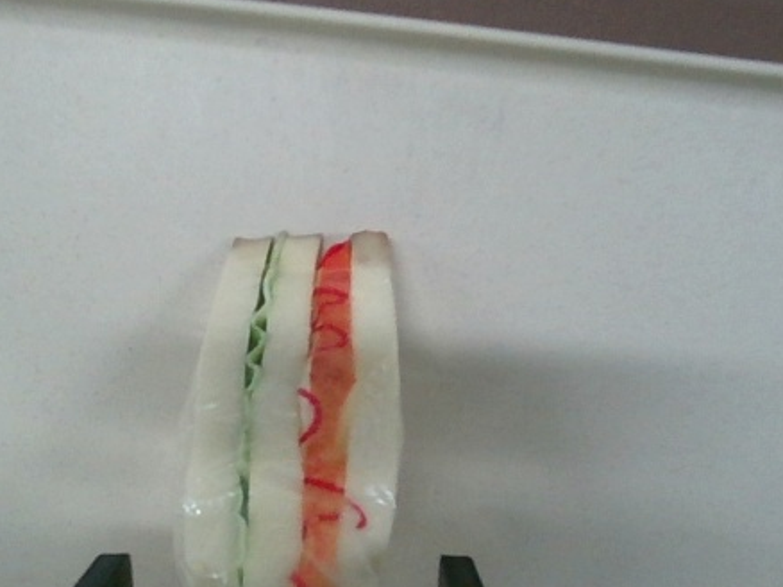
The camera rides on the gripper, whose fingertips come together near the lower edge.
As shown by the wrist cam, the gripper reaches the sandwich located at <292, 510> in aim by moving up.
